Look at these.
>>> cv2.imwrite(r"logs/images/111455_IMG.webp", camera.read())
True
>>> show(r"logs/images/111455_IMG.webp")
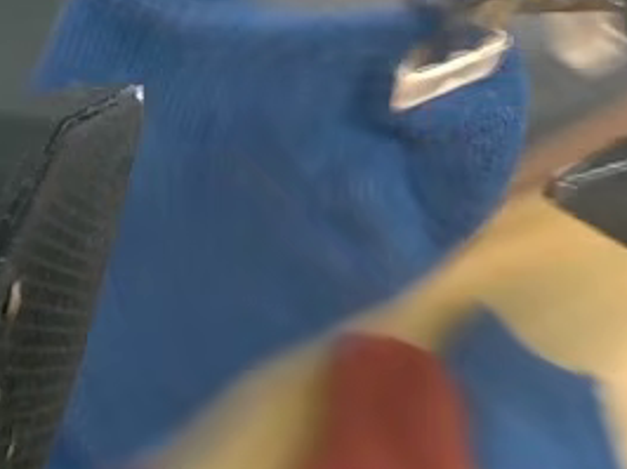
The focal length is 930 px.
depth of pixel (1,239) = 70 millimeters
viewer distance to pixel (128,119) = 103 millimeters
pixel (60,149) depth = 79 millimeters
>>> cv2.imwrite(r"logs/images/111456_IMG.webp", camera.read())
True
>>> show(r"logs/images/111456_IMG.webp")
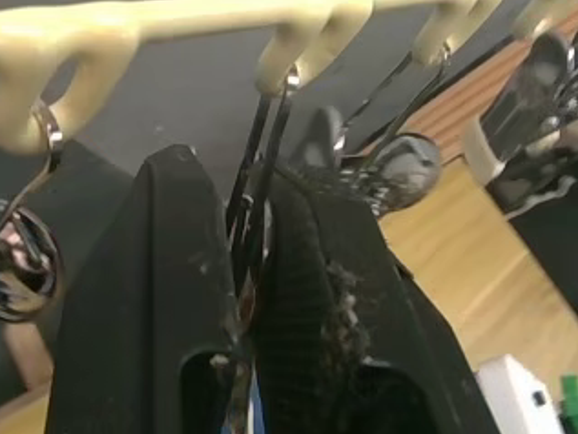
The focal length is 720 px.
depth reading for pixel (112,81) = 83 millimeters
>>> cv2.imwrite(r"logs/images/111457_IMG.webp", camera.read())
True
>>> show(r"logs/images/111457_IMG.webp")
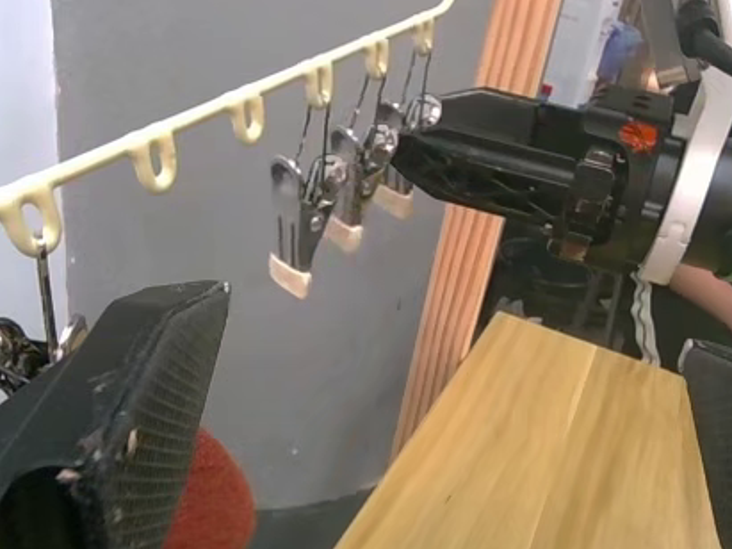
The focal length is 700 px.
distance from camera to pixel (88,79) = 679 millimeters
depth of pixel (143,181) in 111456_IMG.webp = 82 millimeters
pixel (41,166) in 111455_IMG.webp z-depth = 76 millimeters
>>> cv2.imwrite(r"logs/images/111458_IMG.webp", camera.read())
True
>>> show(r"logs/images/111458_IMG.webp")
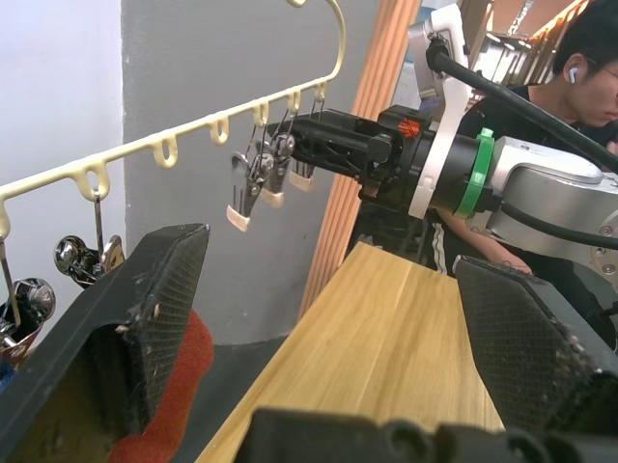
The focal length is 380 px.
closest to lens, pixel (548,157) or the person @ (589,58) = pixel (548,157)
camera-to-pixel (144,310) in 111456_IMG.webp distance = 66 millimeters
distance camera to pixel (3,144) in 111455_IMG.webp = 80 millimeters
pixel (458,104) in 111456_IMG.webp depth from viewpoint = 653 millimeters
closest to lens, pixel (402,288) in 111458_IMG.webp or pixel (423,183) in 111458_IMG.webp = pixel (423,183) in 111458_IMG.webp
